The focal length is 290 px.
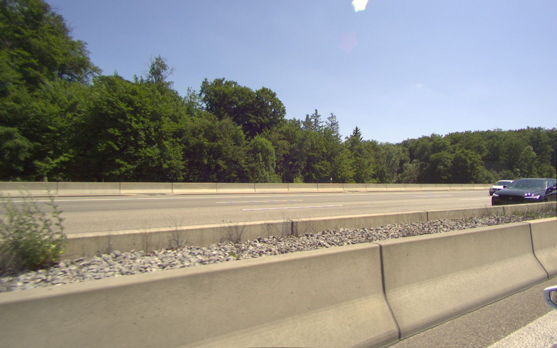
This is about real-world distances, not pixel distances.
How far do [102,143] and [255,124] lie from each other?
44.4m

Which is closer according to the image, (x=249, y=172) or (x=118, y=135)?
(x=118, y=135)

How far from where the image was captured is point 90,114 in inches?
1423

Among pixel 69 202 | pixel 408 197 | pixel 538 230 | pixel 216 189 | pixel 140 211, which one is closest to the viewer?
pixel 538 230

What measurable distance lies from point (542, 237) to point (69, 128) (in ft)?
150

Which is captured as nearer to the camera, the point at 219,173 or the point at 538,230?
the point at 538,230

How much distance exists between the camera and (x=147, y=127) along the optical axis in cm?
3625

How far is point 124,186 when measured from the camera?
20393mm

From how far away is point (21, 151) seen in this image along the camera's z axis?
29924mm

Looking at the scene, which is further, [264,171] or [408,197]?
[264,171]

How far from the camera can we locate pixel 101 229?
725 cm

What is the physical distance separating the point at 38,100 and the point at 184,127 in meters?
16.0

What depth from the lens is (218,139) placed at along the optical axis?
135ft

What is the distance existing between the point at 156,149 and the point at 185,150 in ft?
19.7

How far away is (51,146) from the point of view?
3401cm

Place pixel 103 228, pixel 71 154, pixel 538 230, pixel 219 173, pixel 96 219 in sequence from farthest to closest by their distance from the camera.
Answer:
1. pixel 219 173
2. pixel 71 154
3. pixel 96 219
4. pixel 103 228
5. pixel 538 230

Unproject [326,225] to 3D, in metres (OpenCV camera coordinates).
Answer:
(0.79, 0.81, 4.87)

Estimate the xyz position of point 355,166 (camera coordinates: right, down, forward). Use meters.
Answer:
(19.21, -2.27, 72.94)

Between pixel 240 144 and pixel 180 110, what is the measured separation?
950 cm

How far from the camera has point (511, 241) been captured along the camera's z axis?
4.32 meters

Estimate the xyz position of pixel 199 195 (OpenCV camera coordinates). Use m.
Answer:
(-5.41, 1.24, 19.04)

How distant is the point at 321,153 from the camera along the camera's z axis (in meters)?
74.0

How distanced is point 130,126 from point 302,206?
28.0 meters
